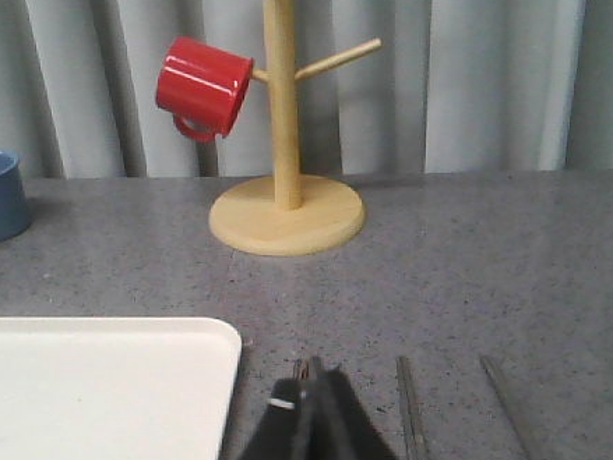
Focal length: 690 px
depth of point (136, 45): 69.0cm.
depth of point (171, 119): 73.1cm.
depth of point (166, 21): 68.6cm.
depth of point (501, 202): 67.2cm.
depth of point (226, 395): 43.2cm.
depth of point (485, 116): 70.9cm.
